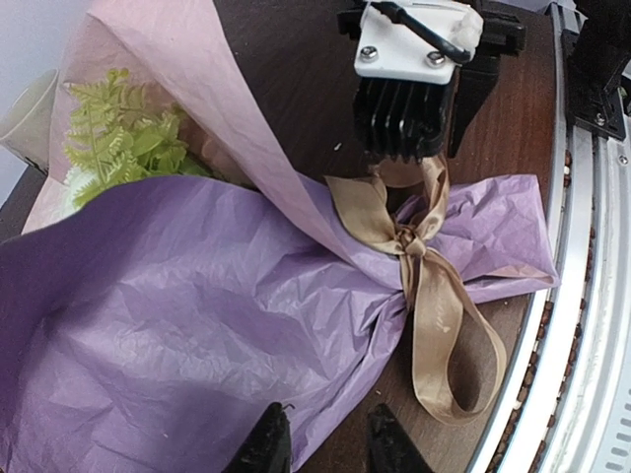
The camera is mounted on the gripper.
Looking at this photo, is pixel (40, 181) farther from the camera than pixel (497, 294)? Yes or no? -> Yes
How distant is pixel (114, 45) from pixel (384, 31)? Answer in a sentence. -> Between pixel (384, 31) and pixel (114, 45), the distance is 17.3 cm.
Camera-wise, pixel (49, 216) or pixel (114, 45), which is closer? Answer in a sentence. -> Of pixel (49, 216) and pixel (114, 45), nearest the camera position is pixel (114, 45).
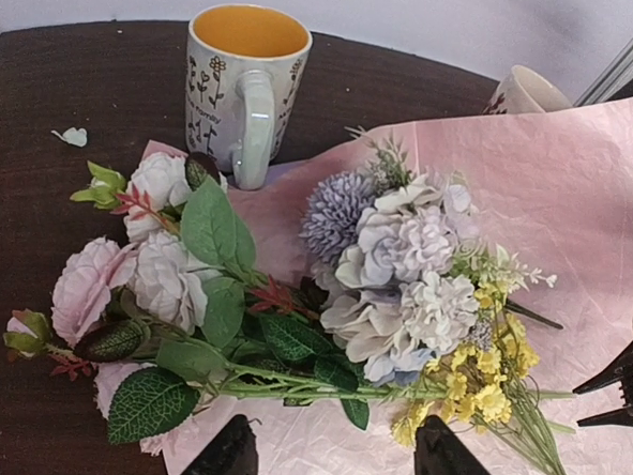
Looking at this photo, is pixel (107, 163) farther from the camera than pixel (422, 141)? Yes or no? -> No
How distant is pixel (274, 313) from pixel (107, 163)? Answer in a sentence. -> Between pixel (107, 163) and pixel (274, 313), the distance is 20.0 cm.
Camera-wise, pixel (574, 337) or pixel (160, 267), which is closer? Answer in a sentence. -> Of pixel (574, 337) and pixel (160, 267), nearest the camera position is pixel (160, 267).
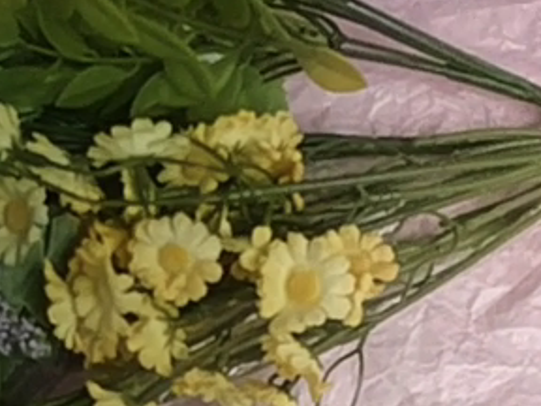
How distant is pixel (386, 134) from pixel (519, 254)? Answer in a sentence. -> Between pixel (519, 254) and pixel (386, 134), the distance is 6.1 cm.
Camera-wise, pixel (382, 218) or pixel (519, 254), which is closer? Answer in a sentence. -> Of pixel (382, 218) and pixel (519, 254), nearest the camera position is pixel (382, 218).
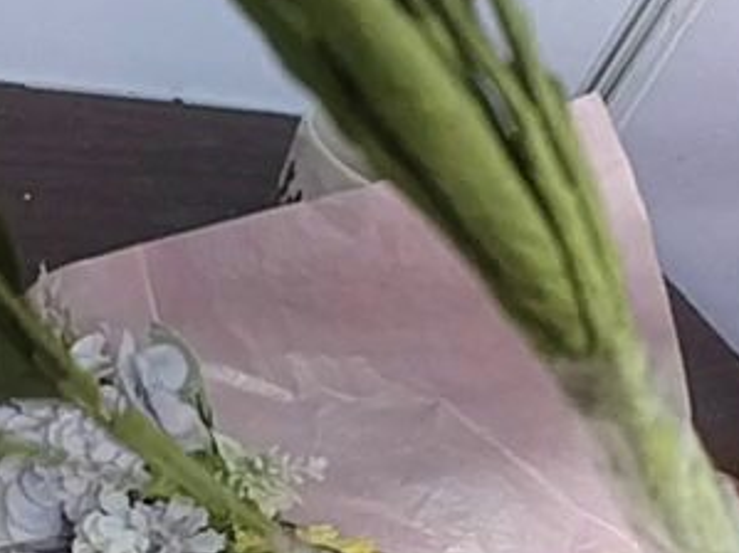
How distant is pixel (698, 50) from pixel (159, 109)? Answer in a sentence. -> Between pixel (159, 109) and pixel (698, 50), the distance is 57.5 cm.
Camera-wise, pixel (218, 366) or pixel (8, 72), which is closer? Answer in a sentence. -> Of pixel (218, 366) and pixel (8, 72), nearest the camera position is pixel (218, 366).
